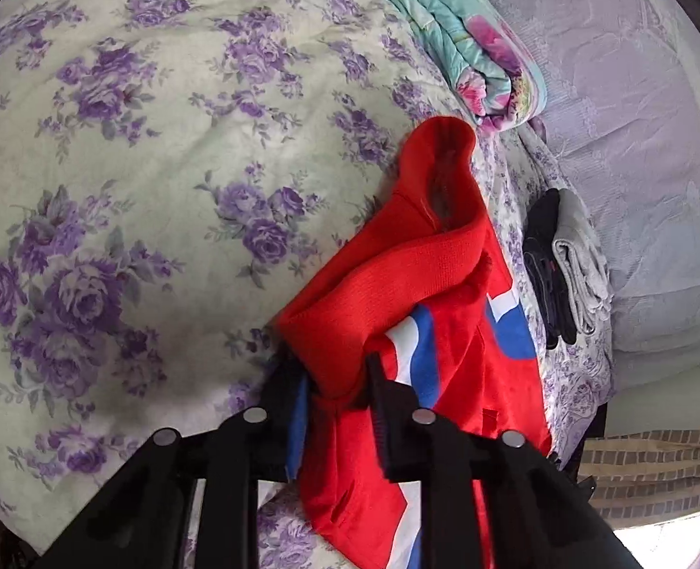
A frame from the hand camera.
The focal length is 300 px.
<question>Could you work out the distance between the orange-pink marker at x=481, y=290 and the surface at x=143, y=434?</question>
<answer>Orange-pink marker not visible.</answer>
<question>Give a pixel on the rolled teal floral quilt, and its distance along the optical axis in inches.</question>
<answer>x=482, y=58, 10.8 in</answer>
<question>Where along the depth axis is the surface at x=375, y=487, counting from the camera?</question>
<answer>5.4 in.</answer>
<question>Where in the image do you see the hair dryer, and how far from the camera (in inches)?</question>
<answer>Not visible.</answer>
<question>Any floral bed sheet in view?</question>
<answer>Yes.</answer>
